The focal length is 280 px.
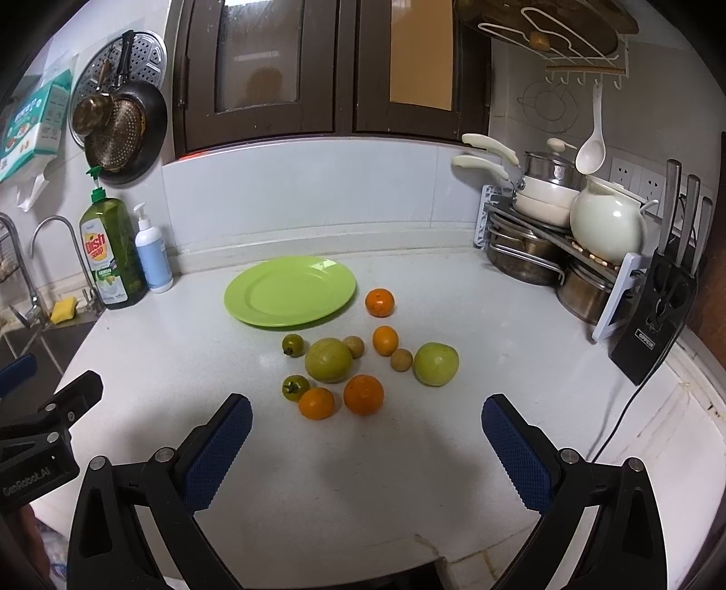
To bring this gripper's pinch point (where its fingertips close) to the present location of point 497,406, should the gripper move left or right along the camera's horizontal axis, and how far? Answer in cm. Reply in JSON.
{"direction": "right", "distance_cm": 4.7}

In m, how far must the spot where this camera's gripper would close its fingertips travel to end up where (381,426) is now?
0.15

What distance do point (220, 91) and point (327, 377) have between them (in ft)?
2.03

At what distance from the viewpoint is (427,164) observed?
544 mm

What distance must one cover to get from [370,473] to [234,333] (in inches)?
10.65

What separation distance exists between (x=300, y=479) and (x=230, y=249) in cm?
48.5

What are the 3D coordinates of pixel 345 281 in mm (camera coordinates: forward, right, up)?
(465, -37, 51)

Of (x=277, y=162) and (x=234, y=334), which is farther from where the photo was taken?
(x=277, y=162)

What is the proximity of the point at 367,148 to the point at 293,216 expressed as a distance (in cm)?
20.7

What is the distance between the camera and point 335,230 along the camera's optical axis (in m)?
0.58

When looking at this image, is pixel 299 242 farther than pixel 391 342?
Yes

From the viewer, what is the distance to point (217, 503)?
17.8cm

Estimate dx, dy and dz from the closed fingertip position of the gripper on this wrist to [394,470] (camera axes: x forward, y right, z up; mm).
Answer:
(93, 23, -106)

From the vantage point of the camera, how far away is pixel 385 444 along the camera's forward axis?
0.25 m

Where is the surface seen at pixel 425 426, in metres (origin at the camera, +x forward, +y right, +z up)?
(0.263, 0.059, -0.116)

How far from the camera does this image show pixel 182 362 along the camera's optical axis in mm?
316

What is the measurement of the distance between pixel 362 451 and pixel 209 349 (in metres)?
0.25

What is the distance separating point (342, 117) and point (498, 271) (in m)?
0.48

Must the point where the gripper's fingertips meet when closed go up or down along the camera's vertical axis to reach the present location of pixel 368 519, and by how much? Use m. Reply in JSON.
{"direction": "down", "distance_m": 0.133}

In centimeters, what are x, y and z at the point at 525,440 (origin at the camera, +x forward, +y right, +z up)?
(7.1, 4.9, -4.0)

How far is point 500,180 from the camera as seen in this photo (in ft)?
1.96

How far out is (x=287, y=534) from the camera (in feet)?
0.55

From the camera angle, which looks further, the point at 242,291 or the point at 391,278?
the point at 391,278

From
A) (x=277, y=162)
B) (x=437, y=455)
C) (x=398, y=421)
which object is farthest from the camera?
(x=277, y=162)

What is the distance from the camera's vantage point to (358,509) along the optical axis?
19.1cm

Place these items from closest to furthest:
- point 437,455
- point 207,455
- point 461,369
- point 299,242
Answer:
point 207,455 < point 437,455 < point 461,369 < point 299,242

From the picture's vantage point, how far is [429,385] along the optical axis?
0.31m
